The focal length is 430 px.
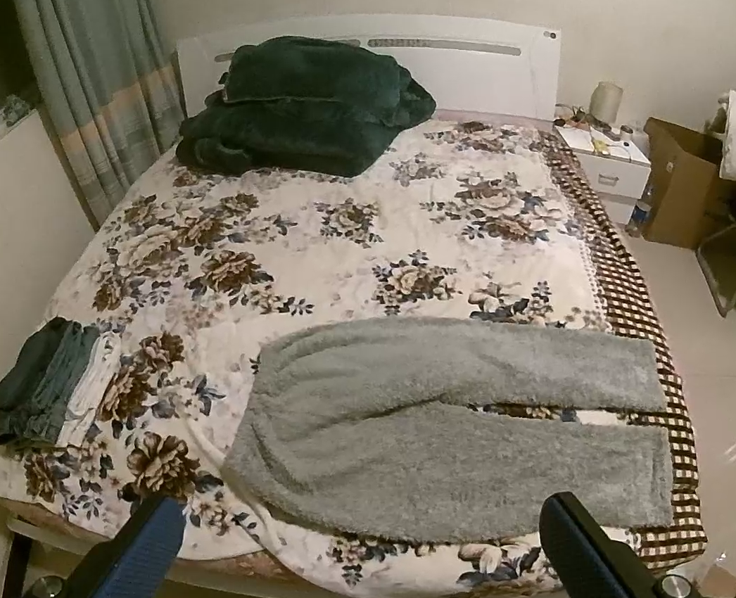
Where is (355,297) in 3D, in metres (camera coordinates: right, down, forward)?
(-0.029, -0.003, 1.031)

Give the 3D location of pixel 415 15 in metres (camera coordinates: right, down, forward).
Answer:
(0.217, -1.310, 1.650)

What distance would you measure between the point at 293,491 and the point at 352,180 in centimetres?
103.2

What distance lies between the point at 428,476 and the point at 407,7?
1937 mm

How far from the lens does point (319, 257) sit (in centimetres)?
113.9

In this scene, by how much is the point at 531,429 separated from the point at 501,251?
542 mm

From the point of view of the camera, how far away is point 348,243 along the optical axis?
3.859 feet

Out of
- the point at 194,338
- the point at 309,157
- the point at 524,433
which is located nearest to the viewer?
the point at 524,433

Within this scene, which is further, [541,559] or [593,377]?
[593,377]

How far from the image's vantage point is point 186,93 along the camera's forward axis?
1923mm

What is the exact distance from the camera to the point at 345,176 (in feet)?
4.702

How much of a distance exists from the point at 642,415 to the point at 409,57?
67.60 inches

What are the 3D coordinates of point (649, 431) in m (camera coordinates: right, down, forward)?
(0.600, 0.255, 0.736)

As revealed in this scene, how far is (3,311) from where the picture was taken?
1.089 metres

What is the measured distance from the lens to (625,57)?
5.412 ft

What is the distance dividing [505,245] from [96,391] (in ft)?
3.701

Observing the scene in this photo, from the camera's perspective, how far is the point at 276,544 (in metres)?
0.659

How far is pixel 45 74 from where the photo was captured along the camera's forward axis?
1053 millimetres

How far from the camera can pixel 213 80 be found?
188.9 cm

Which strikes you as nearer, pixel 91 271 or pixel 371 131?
pixel 91 271

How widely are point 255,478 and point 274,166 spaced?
112.9 centimetres

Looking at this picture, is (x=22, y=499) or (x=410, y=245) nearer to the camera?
(x=22, y=499)

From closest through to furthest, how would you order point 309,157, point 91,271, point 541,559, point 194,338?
point 541,559 < point 194,338 < point 91,271 < point 309,157
